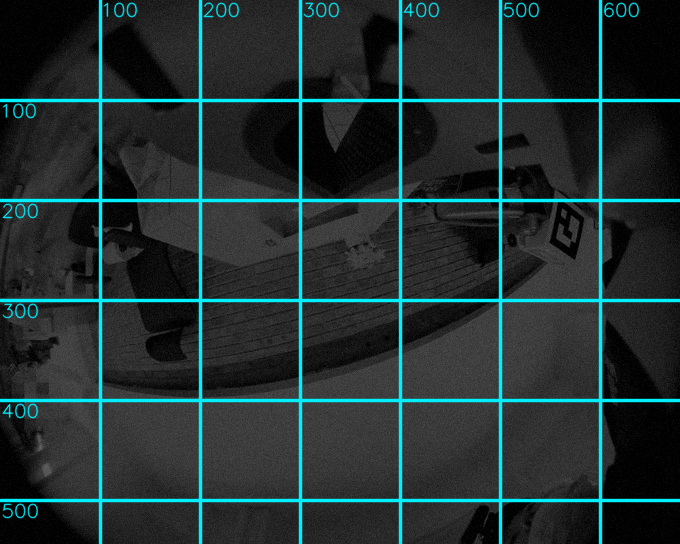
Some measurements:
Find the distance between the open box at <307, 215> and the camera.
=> Around 43.8 centimetres.
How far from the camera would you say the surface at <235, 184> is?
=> Around 27.2 centimetres.
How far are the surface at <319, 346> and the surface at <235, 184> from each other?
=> Around 84.0 centimetres.
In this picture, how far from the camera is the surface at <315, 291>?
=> Around 88.2 centimetres.
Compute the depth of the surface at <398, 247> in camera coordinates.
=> Around 96.2 centimetres.
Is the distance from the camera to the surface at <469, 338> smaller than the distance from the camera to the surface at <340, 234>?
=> Nope.
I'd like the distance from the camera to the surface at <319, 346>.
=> Around 85.7 centimetres.
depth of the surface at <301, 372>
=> Around 83.0 centimetres.
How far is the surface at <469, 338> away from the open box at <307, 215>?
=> Around 114.9 centimetres.
